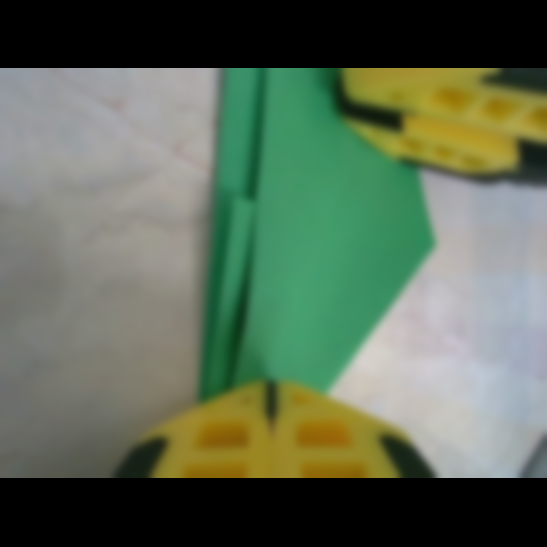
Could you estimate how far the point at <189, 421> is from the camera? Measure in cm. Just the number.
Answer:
6.8
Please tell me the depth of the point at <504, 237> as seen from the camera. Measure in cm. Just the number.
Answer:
23.7
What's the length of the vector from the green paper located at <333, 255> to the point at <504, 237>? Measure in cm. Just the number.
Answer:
19.6
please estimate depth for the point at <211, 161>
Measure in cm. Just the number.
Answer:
8.4
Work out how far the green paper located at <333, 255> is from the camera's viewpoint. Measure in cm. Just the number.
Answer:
10.8
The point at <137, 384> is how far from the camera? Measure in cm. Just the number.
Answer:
7.4
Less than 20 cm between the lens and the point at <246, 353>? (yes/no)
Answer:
yes
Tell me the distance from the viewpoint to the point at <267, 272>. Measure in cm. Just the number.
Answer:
9.0
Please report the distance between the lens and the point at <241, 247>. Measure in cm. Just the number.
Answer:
8.6
